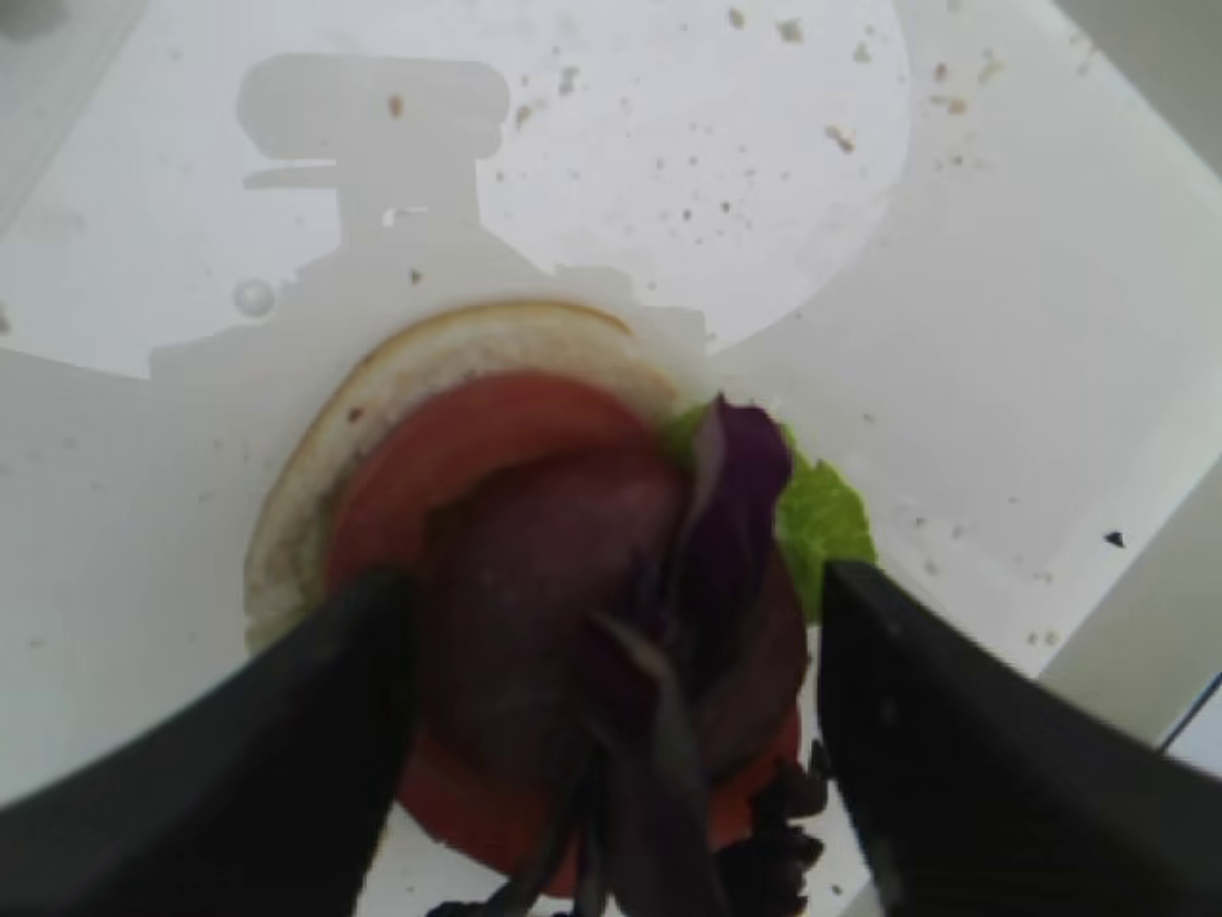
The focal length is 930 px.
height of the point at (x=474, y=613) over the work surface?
about 0.037m
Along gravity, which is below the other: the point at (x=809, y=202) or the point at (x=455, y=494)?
the point at (x=809, y=202)
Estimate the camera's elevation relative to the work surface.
about 0.152m
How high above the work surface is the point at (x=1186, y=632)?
about 0.015m
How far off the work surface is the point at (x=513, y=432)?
about 0.023m
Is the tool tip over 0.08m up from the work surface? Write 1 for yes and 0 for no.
0
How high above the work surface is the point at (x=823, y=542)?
about 0.017m
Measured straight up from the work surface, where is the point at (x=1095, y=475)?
about 0.000m
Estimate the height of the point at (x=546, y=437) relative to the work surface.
about 0.024m
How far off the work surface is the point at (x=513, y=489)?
about 0.029m
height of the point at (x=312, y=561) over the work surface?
about 0.016m
